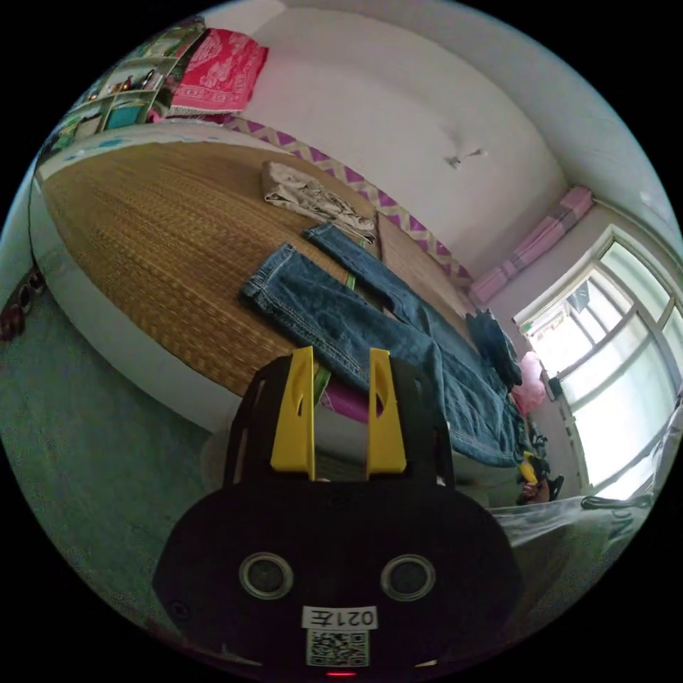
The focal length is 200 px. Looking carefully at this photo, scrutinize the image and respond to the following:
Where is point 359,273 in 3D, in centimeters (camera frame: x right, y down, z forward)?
(3.5, -18.2, 47.6)

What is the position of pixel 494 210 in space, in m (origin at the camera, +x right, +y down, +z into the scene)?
(1.770, -1.631, 1.667)

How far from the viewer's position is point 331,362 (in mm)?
262

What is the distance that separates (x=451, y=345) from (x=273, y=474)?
749 mm

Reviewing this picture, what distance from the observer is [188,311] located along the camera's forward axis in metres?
0.190

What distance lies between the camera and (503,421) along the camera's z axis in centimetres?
63.2

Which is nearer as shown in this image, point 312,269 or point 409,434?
point 409,434

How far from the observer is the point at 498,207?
5.335 feet

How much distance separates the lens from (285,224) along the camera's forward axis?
41.8 centimetres

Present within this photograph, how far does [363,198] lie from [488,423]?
2176mm

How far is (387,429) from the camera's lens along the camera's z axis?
74mm

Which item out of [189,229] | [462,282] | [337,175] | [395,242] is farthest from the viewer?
[462,282]

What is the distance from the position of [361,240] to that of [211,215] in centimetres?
52.2

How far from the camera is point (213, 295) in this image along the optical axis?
21.1cm

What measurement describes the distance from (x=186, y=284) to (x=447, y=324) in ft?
2.794

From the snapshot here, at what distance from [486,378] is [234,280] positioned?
962mm

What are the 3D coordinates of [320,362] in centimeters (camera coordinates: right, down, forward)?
(-3.3, 2.0, 26.0)

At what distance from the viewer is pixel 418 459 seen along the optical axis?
6.2 cm

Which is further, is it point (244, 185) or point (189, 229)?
point (244, 185)

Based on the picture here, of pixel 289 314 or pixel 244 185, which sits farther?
pixel 244 185

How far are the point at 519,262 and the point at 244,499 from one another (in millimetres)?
2951

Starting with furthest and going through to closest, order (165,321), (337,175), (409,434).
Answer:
(337,175) → (165,321) → (409,434)

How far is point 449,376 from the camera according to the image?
505 mm
